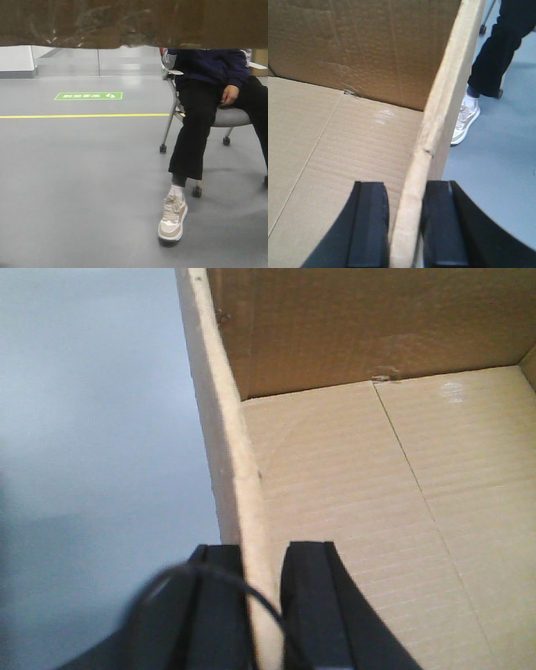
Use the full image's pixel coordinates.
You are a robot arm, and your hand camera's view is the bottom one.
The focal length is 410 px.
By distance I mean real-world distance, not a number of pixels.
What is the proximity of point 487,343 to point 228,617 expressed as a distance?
14.13 inches

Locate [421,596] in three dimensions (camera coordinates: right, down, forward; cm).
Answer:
(11.1, 10.0, 28.2)

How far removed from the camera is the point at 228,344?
0.937 ft

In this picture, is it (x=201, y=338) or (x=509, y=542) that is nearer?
(x=201, y=338)

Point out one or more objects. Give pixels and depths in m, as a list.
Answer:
- carton (360, 486): 0.318 m

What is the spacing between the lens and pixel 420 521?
0.309 m

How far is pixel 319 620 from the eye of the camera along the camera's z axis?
0.254ft

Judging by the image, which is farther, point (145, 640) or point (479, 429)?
point (479, 429)

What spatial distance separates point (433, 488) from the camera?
0.324 metres

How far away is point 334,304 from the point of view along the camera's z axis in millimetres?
278

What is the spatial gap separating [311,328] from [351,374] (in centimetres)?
7.4

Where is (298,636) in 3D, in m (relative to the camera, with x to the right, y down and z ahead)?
(0.007, 0.033, 0.073)

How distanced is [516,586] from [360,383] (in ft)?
0.636

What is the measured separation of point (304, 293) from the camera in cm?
26.1

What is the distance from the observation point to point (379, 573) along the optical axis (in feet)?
0.943

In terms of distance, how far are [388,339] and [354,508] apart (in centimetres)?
13.4

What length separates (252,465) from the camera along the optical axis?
3.89 inches

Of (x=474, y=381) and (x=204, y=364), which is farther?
(x=474, y=381)
